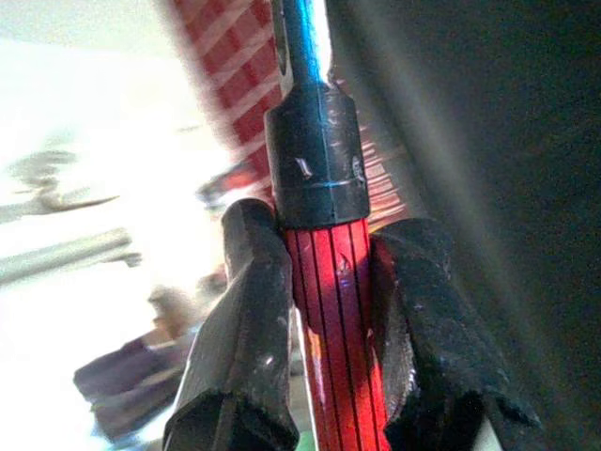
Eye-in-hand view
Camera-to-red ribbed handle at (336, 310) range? About 8.5 cm
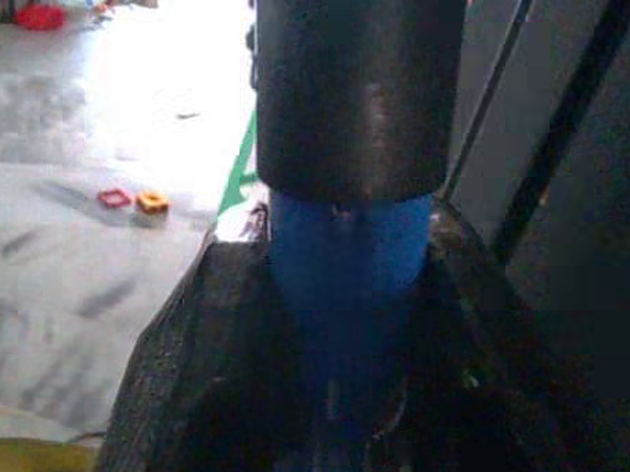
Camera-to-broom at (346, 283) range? About 6.6 cm
